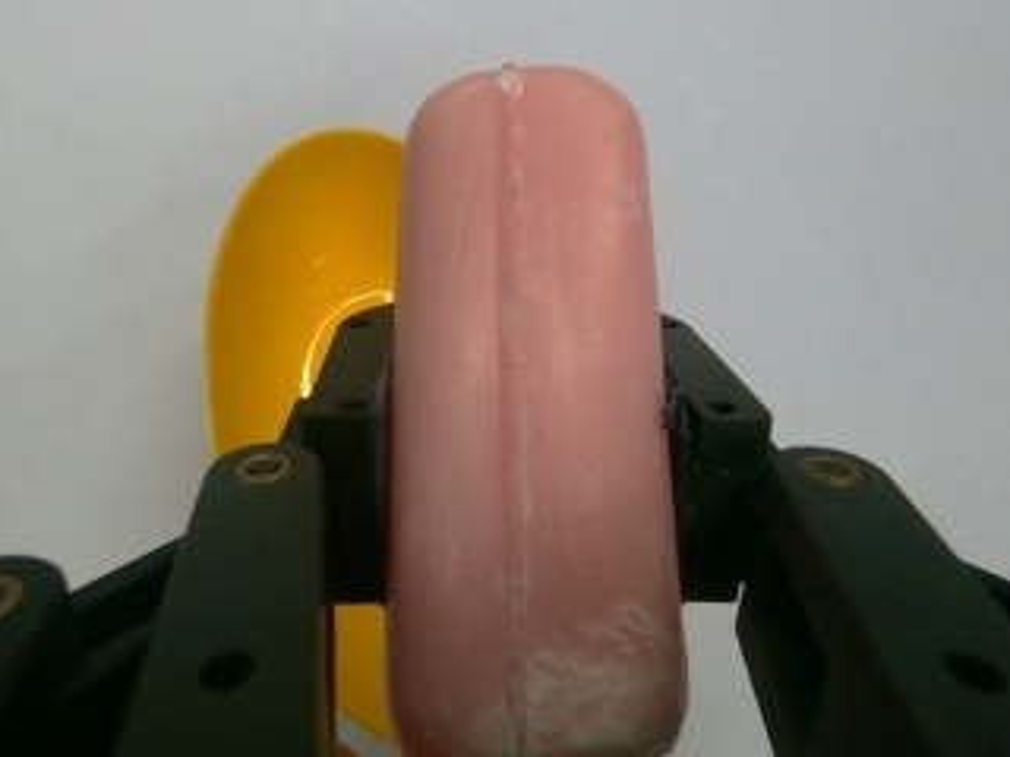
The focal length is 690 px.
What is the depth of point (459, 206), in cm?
8.7
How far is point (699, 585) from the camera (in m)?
0.086
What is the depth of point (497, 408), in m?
0.079
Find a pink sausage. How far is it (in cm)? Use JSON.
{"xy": [534, 610], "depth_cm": 7.3}
